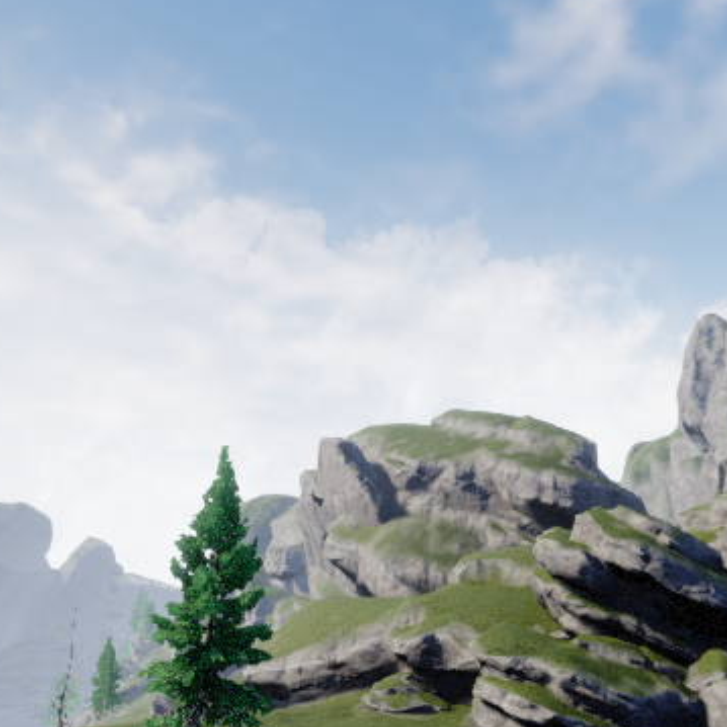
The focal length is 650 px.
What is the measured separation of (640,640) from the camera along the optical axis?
43603 millimetres

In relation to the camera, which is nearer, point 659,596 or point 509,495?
point 659,596

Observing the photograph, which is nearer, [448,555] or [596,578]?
[596,578]

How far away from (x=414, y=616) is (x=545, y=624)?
11.5 metres

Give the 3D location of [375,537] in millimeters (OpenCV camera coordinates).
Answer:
(1745, 21402, 75006)

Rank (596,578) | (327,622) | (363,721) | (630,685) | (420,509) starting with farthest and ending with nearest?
(420,509)
(327,622)
(596,578)
(363,721)
(630,685)

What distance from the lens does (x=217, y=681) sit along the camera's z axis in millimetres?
24795

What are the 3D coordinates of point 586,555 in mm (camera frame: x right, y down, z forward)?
(16946, 14936, 46162)

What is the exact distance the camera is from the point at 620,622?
145ft

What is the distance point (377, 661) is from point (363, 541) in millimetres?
23786

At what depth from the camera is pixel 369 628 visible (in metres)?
54.5

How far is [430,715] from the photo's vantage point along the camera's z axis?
4410 centimetres

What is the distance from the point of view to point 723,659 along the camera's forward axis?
1606 inches

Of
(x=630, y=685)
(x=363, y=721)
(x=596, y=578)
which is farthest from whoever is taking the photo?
(x=596, y=578)

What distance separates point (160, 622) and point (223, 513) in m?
4.77

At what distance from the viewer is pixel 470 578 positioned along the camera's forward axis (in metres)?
60.1

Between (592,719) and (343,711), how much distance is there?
1832 centimetres

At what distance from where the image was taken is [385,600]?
2510 inches

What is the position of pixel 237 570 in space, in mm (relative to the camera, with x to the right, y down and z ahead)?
(-4924, 8587, 25844)

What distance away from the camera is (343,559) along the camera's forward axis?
78.0m

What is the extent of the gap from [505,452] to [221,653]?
186 feet

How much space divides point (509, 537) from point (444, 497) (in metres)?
9.59

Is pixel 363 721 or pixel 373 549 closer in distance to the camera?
pixel 363 721
